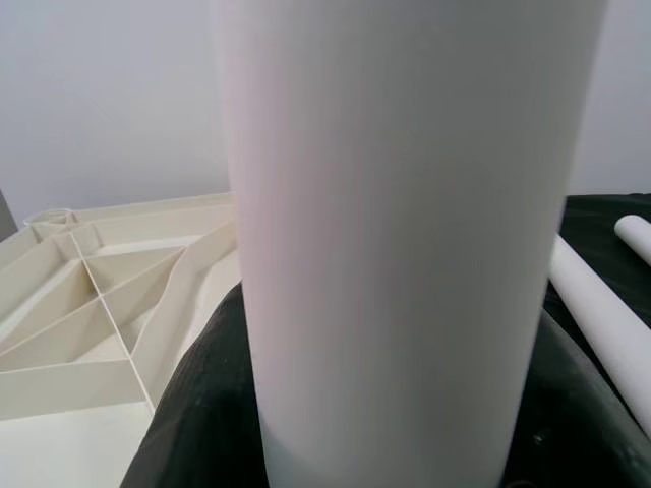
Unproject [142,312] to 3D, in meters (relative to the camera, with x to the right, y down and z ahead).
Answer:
(-0.147, 0.059, 0.330)

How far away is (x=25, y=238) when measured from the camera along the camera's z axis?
17.96 inches

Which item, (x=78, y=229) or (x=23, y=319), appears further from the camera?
(x=78, y=229)

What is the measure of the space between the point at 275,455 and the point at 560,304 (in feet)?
1.12

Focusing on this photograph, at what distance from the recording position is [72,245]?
46.0 centimetres

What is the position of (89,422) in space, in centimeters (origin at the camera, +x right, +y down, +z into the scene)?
(-13.2, 10.2, 22.8)

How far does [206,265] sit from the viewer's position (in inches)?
15.70

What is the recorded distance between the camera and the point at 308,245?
0.164 feet

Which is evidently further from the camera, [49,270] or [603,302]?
[49,270]

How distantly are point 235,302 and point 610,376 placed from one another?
266 millimetres

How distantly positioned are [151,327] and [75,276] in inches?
5.28

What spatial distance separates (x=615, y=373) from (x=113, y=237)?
1.625 feet

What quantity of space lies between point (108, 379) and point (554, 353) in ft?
0.86

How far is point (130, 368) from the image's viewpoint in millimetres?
257

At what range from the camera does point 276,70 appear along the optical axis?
0.143ft

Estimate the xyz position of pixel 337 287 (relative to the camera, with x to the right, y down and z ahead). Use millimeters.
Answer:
(1, 6, 51)

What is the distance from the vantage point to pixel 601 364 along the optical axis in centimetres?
26.5

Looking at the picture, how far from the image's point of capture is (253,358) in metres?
0.06

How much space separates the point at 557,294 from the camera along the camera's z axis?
351 millimetres

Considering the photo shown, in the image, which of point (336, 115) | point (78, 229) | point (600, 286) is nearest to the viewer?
point (336, 115)

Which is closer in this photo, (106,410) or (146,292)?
(106,410)

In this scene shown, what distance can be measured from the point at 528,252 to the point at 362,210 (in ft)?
0.07

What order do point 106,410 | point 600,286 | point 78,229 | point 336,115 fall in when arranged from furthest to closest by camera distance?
point 78,229 → point 600,286 → point 106,410 → point 336,115
